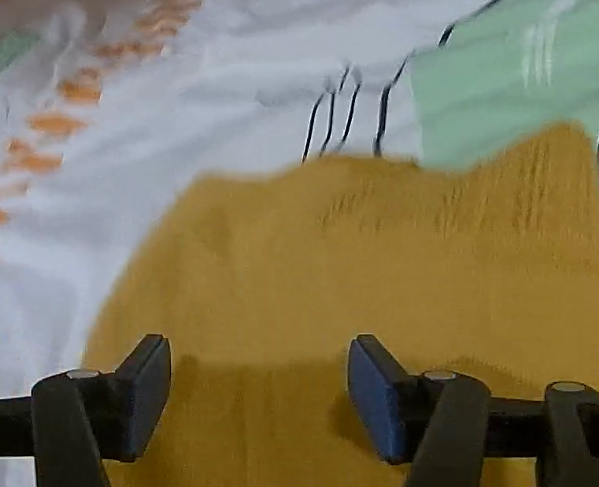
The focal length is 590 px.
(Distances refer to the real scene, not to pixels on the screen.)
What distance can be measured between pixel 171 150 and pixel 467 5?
0.22m

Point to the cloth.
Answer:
(369, 265)

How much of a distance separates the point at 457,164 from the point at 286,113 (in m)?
0.12

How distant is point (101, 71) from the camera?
51.1 centimetres

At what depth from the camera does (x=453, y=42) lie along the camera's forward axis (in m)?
0.33

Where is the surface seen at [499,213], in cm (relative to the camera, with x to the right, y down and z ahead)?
(6.8, -1.0, 19.2)

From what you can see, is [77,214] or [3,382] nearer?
[3,382]

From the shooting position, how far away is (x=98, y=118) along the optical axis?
44.3 cm

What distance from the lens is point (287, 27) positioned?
41.6 centimetres

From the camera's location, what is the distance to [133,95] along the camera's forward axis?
442 mm

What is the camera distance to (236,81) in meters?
0.41

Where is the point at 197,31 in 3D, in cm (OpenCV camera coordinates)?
(-9.3, -19.5, 51.1)

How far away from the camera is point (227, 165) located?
1.100 ft

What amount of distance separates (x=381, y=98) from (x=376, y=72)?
28 mm

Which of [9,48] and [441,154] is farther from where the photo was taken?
[9,48]

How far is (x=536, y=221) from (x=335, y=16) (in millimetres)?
271

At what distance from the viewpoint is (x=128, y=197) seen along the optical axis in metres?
0.35

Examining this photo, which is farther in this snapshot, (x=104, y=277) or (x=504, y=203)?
(x=104, y=277)
